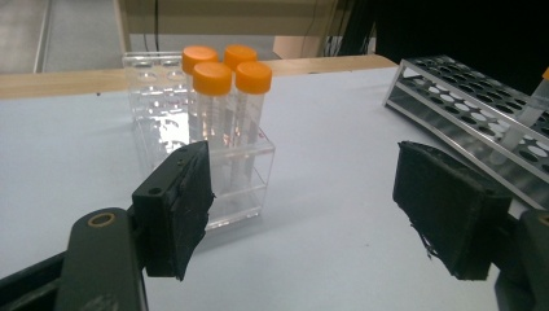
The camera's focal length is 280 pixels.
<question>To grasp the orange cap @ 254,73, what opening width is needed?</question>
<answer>approx. 2.0 cm</answer>
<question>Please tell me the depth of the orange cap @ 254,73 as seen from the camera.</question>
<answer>approx. 15.7 cm</answer>
